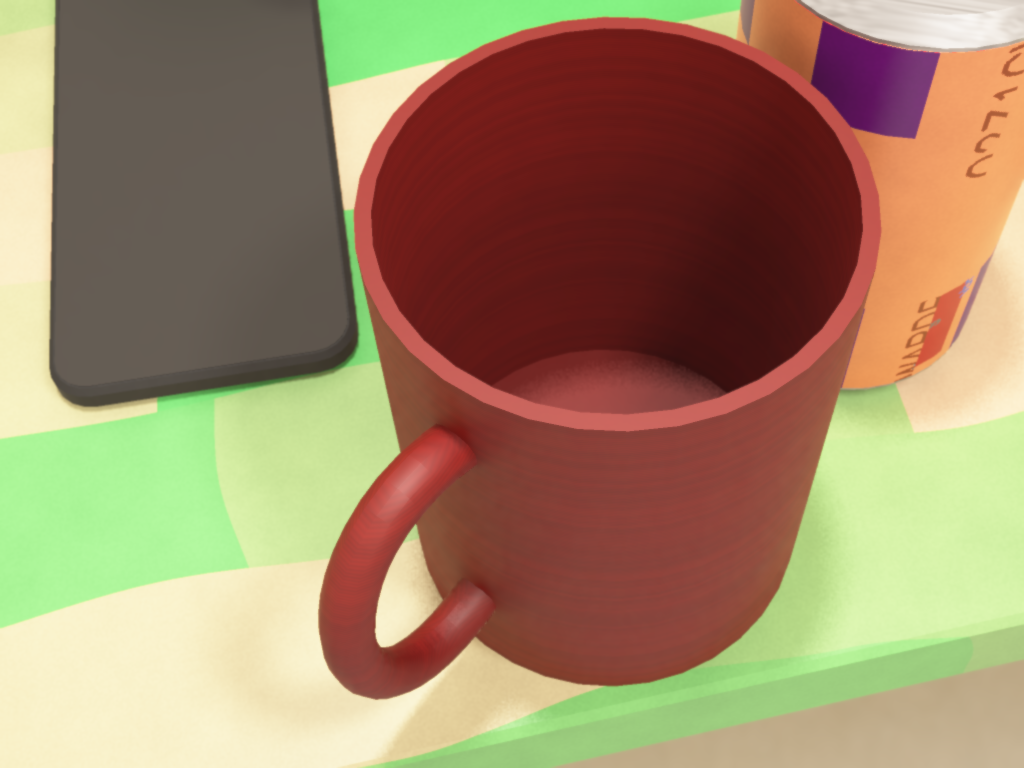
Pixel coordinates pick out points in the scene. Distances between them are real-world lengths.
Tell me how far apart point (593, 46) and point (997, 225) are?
0.10 m

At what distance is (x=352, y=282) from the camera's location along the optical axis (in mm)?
371

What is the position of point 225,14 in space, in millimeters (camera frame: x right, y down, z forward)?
(-84, -108, 417)

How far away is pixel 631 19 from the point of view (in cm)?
26.4

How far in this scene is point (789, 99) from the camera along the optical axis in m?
0.26

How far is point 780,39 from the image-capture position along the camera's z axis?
26.9 centimetres

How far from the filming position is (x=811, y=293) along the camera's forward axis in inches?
11.07

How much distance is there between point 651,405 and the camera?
34.6cm

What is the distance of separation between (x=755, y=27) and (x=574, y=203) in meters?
0.05

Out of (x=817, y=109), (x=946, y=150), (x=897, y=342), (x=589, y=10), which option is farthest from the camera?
(x=589, y=10)

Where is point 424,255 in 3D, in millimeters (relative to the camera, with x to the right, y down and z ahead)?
(-18, -26, 286)

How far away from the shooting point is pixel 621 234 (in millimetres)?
315

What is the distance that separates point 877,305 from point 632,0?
15.3 cm

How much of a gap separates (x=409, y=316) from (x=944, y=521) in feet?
0.45

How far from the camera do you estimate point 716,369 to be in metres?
0.34

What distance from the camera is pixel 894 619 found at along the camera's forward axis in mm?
319

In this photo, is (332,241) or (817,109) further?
(332,241)

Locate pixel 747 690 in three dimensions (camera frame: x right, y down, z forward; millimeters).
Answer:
(52, 68, 316)

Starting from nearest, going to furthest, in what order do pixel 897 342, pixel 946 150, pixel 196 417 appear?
pixel 946 150 → pixel 897 342 → pixel 196 417

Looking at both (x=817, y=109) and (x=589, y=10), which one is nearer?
(x=817, y=109)

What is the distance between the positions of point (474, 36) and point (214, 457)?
0.15 m
